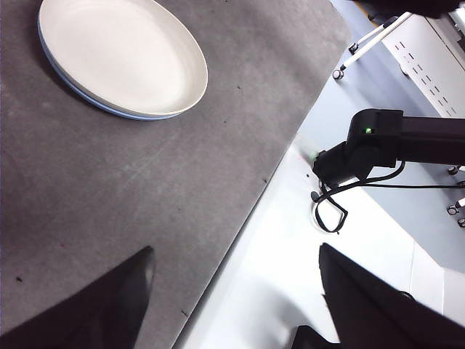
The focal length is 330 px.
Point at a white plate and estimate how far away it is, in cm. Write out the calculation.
Pixel: (119, 55)
Edges: (48, 60), (205, 60)
Size in the image = 205 − 48 = 157 px
True size ≈ 20.6 cm
Depth = focal length × true size / size in the image = 330 × 20.6 / 157 = 43.3 cm
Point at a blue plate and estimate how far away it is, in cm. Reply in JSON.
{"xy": [72, 86], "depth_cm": 35.5}
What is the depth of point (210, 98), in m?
0.492
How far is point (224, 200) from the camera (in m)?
0.436
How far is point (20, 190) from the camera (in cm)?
30.3
